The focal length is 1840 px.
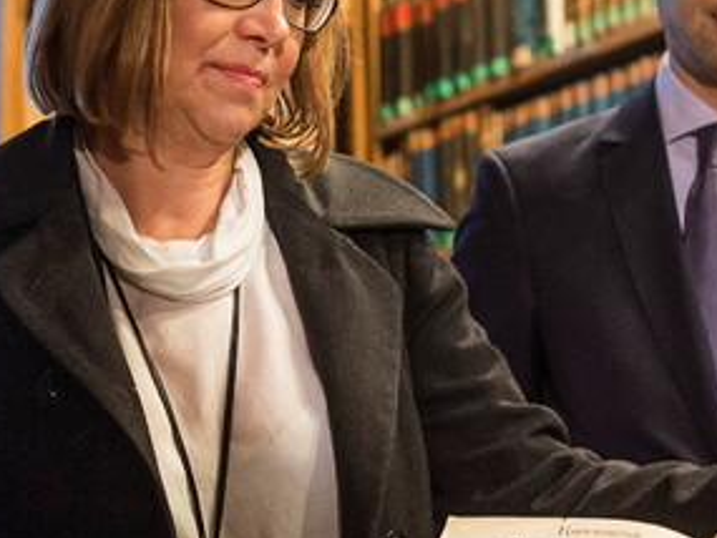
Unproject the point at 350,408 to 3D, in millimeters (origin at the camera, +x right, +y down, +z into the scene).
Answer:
(-6, 111, 1476)

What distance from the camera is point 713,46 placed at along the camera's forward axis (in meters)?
2.16

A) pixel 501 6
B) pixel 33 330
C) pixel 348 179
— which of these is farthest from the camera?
pixel 501 6

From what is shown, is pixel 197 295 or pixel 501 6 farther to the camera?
pixel 501 6

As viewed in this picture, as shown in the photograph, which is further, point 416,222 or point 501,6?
point 501,6

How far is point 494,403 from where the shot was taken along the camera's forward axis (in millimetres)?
1593

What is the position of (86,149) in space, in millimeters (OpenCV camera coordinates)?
(-236, -104, 1590)

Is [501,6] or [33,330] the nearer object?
[33,330]

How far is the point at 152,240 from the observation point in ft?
5.04

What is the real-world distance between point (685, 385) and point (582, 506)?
0.56m

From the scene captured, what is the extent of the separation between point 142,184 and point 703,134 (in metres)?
0.88

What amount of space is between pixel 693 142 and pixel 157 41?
89 cm

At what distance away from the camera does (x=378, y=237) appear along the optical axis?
161 cm

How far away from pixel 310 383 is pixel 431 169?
2544 millimetres

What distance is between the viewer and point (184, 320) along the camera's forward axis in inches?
59.6

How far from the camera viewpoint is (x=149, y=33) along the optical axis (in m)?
1.52

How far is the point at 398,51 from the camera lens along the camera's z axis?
4.21 m

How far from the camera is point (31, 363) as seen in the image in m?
1.42

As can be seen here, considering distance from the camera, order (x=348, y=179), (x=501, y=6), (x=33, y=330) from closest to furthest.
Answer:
(x=33, y=330), (x=348, y=179), (x=501, y=6)

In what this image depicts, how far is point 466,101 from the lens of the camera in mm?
4018

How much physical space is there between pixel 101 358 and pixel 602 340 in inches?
32.4

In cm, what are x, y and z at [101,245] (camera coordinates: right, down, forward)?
(-21, -2, 152)

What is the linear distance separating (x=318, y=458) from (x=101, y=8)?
1.37 ft
